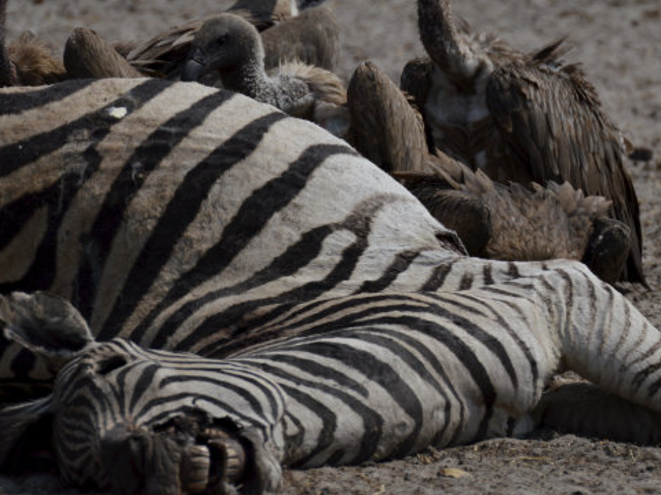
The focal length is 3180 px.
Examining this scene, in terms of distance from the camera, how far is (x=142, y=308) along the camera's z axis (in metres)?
8.80

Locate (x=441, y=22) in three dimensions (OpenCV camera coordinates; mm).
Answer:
(491, -997, 14068)

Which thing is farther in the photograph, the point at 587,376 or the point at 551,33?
the point at 551,33

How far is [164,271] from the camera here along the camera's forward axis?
8923 mm

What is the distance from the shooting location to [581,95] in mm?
13870

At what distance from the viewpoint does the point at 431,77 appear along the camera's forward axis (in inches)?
567

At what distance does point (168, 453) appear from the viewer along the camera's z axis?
688 cm

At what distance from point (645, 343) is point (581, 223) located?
296cm

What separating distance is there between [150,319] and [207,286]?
0.22 metres

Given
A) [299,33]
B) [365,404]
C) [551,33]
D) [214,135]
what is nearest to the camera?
[365,404]

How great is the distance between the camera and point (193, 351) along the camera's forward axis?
8.56 m

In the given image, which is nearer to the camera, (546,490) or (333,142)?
(546,490)

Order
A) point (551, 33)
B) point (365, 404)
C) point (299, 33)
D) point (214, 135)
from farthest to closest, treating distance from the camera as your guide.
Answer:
point (551, 33) > point (299, 33) > point (214, 135) > point (365, 404)

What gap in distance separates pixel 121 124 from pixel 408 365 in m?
1.71

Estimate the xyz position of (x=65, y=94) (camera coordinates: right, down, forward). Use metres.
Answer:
(-0.80, -0.47, 9.65)

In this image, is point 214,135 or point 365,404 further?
point 214,135

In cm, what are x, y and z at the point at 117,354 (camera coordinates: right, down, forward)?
(-50, 25, 744)

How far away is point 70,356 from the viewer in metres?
7.62

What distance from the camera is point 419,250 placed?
30.7 feet

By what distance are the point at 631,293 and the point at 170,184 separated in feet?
12.8

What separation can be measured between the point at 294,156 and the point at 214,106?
0.34 meters

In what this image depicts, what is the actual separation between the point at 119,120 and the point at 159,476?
8.79 feet

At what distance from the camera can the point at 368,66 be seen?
11757 mm
